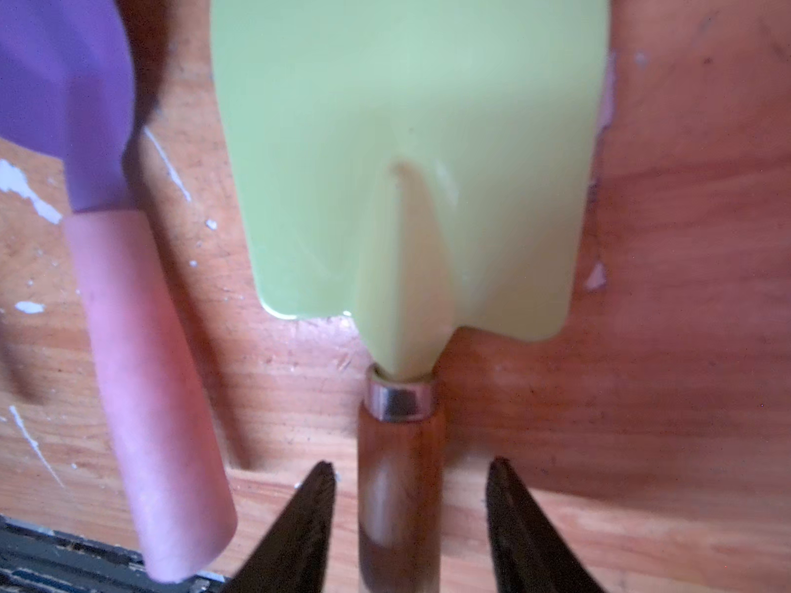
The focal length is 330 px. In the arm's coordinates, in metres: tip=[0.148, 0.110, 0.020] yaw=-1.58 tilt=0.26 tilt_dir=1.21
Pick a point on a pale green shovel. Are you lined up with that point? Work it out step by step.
Pale green shovel: pixel (410, 154)
Going straight down, the gripper lands at: (414, 479)
Gap right in the image ~ -0.003 m
Gap up in the image ~ 0.081 m
Image right, in the arm's axes = (cos(yaw), sin(yaw)) = (cos(-1.58), sin(-1.58)) = (-0.009, -1.000)
Image up, in the arm's axes = (-sin(yaw), cos(yaw)) = (1.000, -0.009)
Move = gap right * image right + gap up * image up = -0.003 * (-0.009, -1.000) + 0.081 * (1.000, -0.009) = (0.081, 0.002) m
Goal = tip + move = (0.148, 0.110) + (0.081, 0.002) = (0.229, 0.112) m
Distance to move = sqrt(0.081**2 + 0.002**2) = 0.081 m
Lined up (within 0.02 m)? 0.081 >= 0.02, so no
